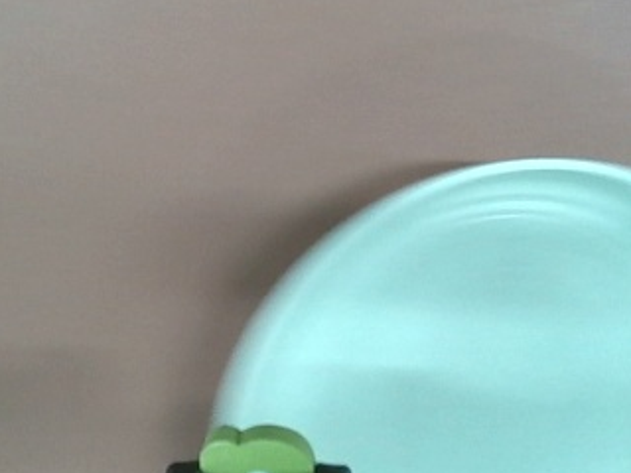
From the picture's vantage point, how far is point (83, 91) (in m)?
0.232

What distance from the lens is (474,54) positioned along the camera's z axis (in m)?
0.243

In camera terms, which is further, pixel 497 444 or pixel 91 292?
pixel 497 444

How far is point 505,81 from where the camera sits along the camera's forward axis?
0.806 feet

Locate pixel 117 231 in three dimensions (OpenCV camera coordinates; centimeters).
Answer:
(-6.3, -0.2, 24.2)

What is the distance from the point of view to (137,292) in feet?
0.808

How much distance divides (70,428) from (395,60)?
161 mm

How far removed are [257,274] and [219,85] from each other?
0.062 meters

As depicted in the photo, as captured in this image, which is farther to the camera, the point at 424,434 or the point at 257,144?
the point at 424,434

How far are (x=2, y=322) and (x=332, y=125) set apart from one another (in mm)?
123

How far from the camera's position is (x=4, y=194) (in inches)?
9.27

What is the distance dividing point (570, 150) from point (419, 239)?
6.1 centimetres

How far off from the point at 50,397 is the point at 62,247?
2.01 inches

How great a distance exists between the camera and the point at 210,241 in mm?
245

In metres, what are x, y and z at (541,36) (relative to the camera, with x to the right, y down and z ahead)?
(0.072, -0.064, 0.244)

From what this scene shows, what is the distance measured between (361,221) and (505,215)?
51mm

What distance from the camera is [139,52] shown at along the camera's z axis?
0.231 m

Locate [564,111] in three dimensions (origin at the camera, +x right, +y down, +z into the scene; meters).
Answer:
(0.082, -0.041, 0.250)

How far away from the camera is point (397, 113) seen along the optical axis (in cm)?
24.3

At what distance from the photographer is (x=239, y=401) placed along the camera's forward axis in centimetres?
23.5
